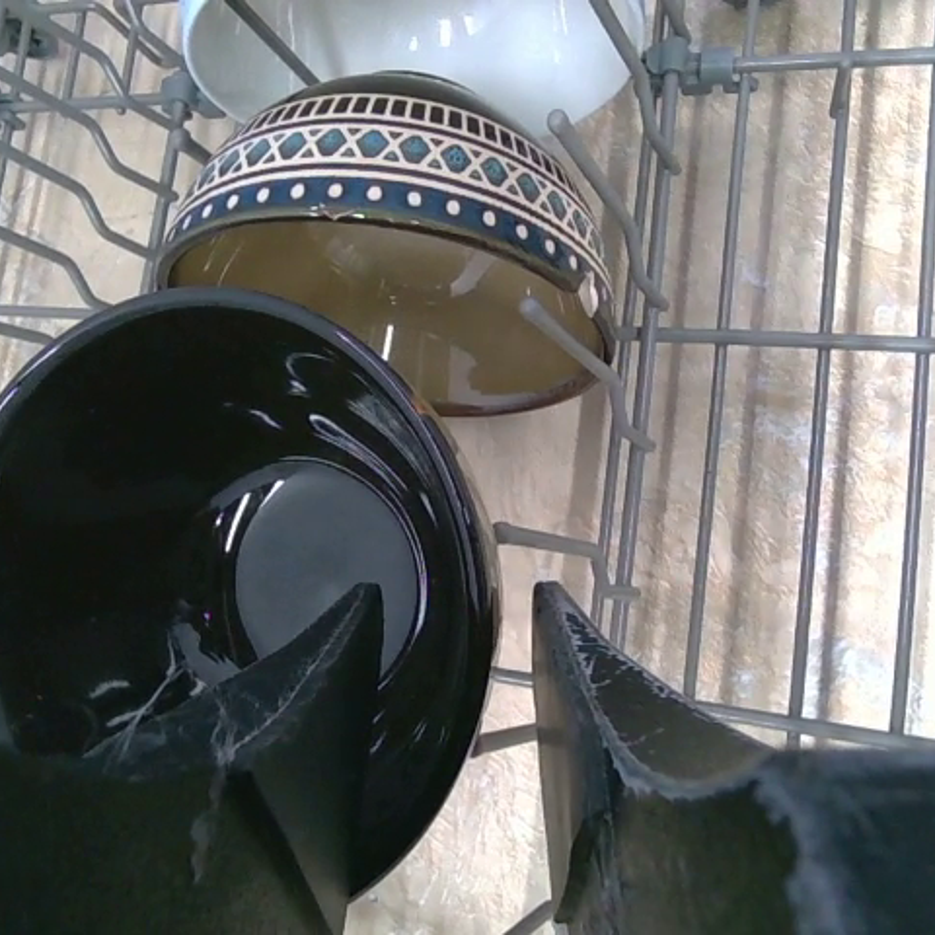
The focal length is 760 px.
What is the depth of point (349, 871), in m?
0.113
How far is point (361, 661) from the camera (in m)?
0.120
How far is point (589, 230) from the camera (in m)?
0.164
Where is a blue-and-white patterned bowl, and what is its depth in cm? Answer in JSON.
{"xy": [382, 203], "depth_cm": 14.0}
